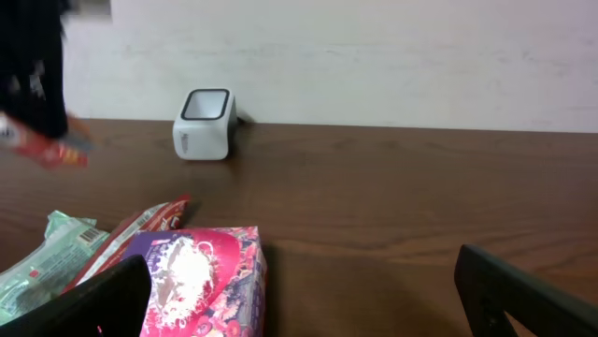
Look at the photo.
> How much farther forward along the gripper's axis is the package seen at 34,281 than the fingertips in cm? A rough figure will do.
around 12 cm
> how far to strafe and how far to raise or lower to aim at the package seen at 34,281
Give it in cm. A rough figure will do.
left: 22 cm; down: 12 cm
